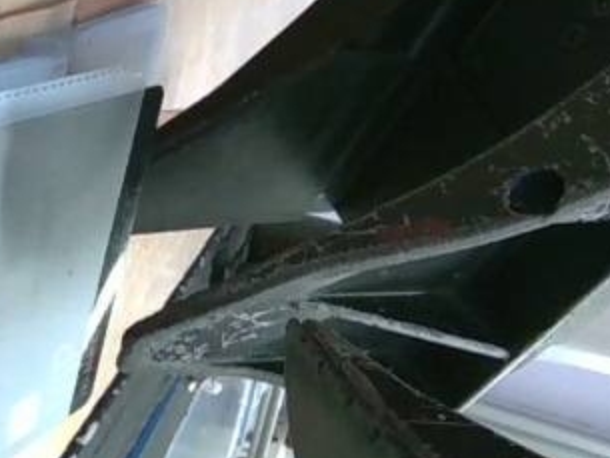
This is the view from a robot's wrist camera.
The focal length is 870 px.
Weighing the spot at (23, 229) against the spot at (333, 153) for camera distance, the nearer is the spot at (23, 229).
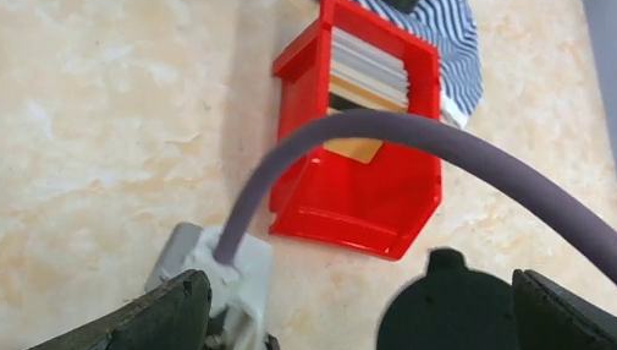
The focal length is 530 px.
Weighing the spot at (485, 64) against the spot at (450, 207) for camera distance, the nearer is the spot at (450, 207).
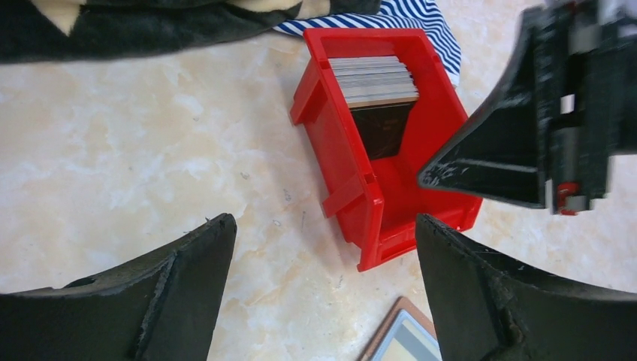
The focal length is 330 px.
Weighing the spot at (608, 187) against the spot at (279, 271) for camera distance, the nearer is the spot at (608, 187).
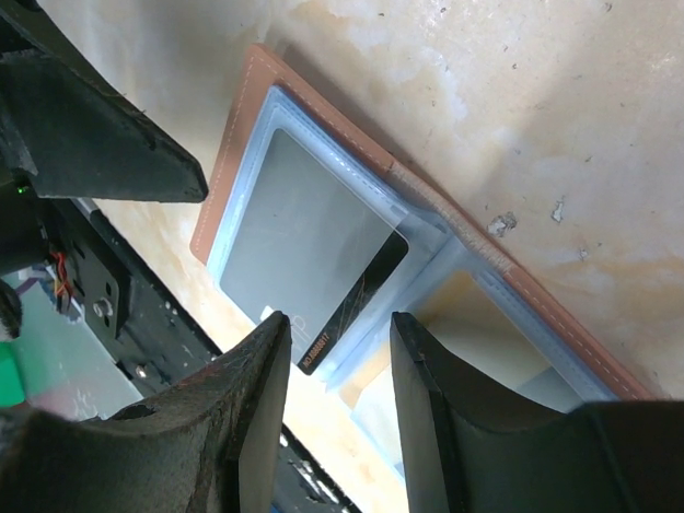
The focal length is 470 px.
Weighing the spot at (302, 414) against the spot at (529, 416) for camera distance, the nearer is the spot at (529, 416).
